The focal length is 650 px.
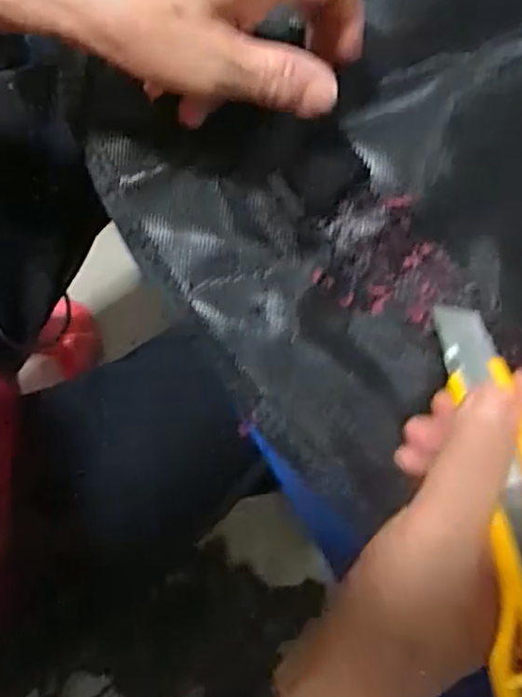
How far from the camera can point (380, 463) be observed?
33.3 centimetres

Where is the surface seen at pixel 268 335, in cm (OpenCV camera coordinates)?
(0.4, -0.8, 33.5)

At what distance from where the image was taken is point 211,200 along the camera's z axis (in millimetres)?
338

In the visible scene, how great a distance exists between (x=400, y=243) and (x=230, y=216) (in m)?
0.09

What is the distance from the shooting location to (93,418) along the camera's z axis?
0.48 metres

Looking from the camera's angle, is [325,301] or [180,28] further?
[325,301]

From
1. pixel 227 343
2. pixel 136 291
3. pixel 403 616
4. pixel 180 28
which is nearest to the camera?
pixel 180 28

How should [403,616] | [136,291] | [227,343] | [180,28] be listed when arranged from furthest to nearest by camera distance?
1. [136,291]
2. [227,343]
3. [403,616]
4. [180,28]

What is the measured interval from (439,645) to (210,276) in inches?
7.29

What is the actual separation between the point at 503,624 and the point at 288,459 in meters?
0.12

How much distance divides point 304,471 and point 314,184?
145mm

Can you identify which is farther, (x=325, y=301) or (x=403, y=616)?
(x=325, y=301)

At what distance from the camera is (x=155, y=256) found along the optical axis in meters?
0.33

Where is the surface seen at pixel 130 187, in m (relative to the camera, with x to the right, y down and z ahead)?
(-0.070, -0.085, 0.336)

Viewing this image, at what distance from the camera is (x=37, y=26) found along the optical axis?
0.782ft

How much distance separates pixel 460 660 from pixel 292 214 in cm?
20.4

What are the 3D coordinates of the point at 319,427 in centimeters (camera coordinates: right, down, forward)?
(2.8, 3.8, 33.7)

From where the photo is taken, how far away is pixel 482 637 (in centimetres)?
25.4

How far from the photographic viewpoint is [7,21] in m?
0.24

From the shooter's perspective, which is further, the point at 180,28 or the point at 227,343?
the point at 227,343

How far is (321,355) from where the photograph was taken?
1.105ft

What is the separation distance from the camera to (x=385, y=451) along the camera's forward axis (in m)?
0.33

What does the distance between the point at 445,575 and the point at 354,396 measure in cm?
9.8
